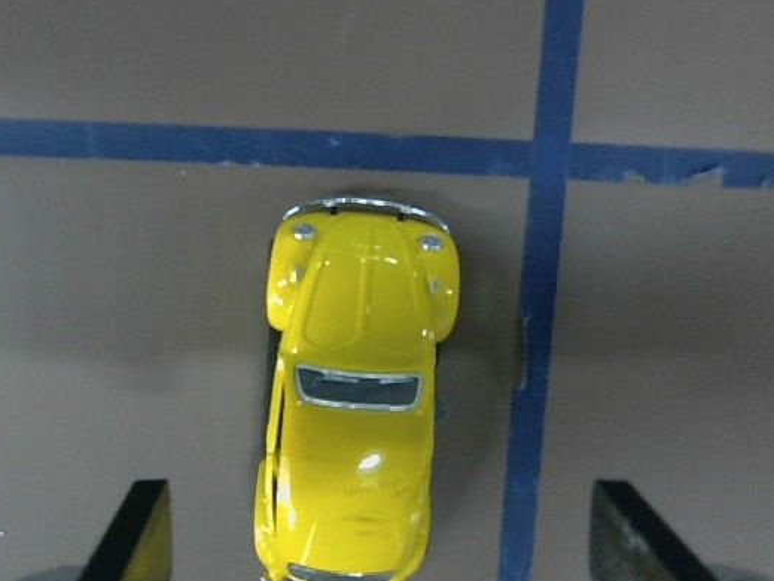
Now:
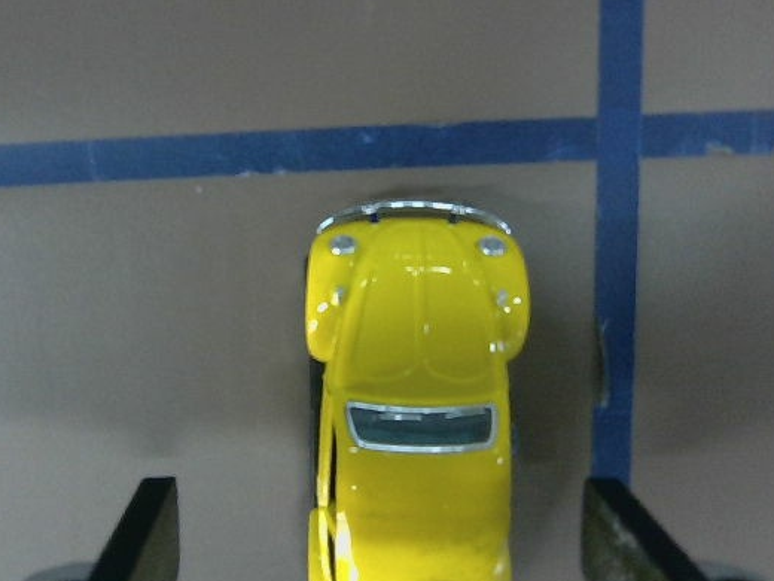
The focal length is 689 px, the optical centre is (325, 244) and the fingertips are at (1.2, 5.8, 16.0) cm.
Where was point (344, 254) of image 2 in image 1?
[304, 239]
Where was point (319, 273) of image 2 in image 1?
[281, 253]
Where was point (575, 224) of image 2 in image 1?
[507, 229]
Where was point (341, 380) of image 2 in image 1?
[292, 346]
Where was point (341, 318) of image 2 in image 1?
[297, 293]
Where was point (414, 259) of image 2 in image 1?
[363, 249]
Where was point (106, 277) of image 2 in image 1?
[97, 244]
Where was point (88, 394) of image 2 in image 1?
[73, 342]
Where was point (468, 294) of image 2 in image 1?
[407, 281]
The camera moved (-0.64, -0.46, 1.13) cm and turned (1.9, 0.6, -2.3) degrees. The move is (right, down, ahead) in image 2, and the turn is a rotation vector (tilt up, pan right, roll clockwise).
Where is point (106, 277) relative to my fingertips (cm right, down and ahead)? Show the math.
In image 1: (97, 244)
Lens distortion: small, but the shift is too small to rely on once the turn is undone
Depth ~ 17.0 cm
Right of the camera = (x - centre x) * depth / focal length = (106 - 325) * 17.0 / 689 = -5.4 cm
Down from the camera = (y - centre y) * depth / focal length = (277 - 244) * 17.0 / 689 = 0.8 cm
Offset = (right, down, depth) - fingertips = (-5.4, 0.8, 17.0) - (1.2, 5.8, 16.0) = (-6.6, -5.0, 1.0) cm
Between the fingers? no
